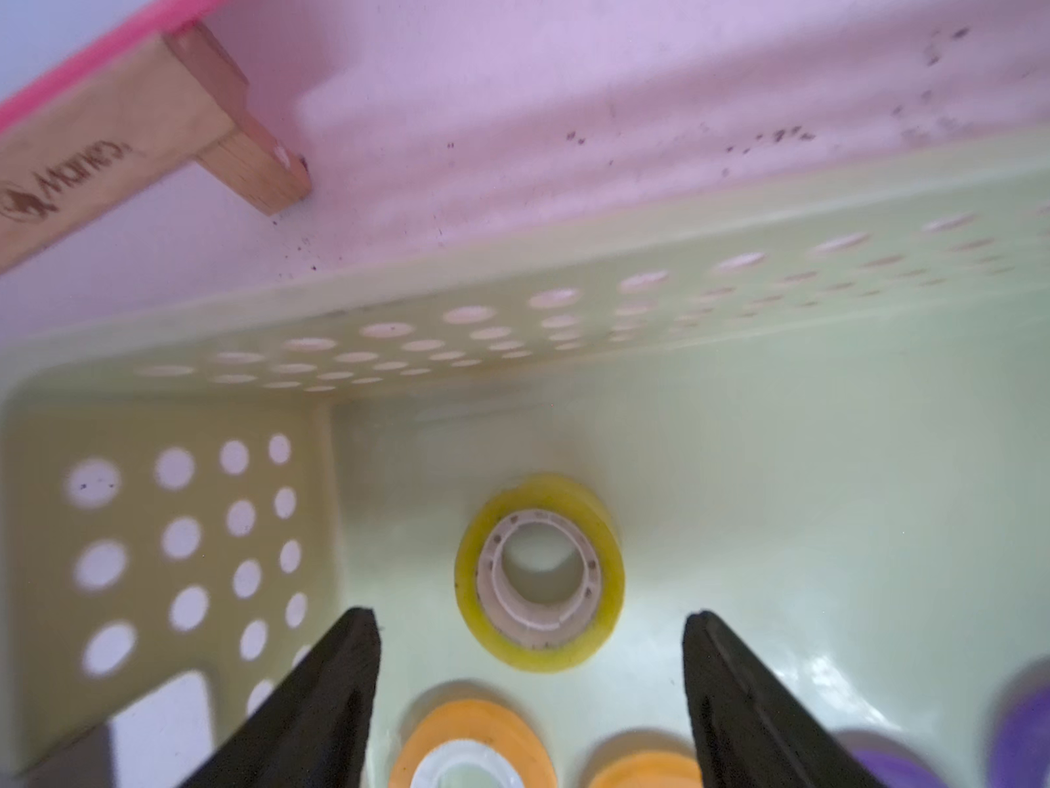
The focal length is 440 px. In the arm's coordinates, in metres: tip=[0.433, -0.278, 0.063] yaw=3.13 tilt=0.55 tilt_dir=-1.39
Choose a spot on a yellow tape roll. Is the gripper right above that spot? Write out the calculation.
Yellow tape roll: pixel (543, 638)
Going straight down, the gripper lands at: (551, 566)
Error right in the image ≈ -0.001 m
Error up in the image ≈ -0.014 m
Image right, in the arm's axes = (cos(yaw), sin(yaw)) = (cos(3.13), sin(3.13)) = (-1.000, 0.012)
Image up, in the arm's axes = (-sin(yaw), cos(yaw)) = (-0.012, -1.000)
Move = error right * image right + error up * image up = -0.001 * (-1.000, 0.012) + (-0.014) * (-0.012, -1.000) = (0.001, 0.014) m
Target = tip + move = (0.433, -0.278) + (0.001, 0.014) = (0.434, -0.264) m
Length of the move = sqrt(0.001^2 + 0.014^2) = 0.014 m
Lined up (within 0.02 m)? 0.014 < 0.02, so yes
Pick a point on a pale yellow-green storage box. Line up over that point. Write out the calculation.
Pale yellow-green storage box: pixel (840, 373)
Going straight down, the gripper lands at: (551, 566)
Error right in the image ≈ 0.087 m
Error up in the image ≈ 0.056 m
Image right, in the arm's axes = (cos(yaw), sin(yaw)) = (cos(3.13), sin(3.13)) = (-1.000, 0.012)
Image up, in the arm's axes = (-sin(yaw), cos(yaw)) = (-0.012, -1.000)
Move = error right * image right + error up * image up = 0.087 * (-1.000, 0.012) + 0.056 * (-0.012, -1.000) = (-0.088, -0.055) m
Target = tip + move = (0.433, -0.278) + (-0.088, -0.055) = (0.345, -0.333) m
Length of the move = sqrt((-0.088)^2 + (-0.055)^2) = 0.104 m
Lined up before moving (within 0.02 m)? 0.104 >= 0.02, so no
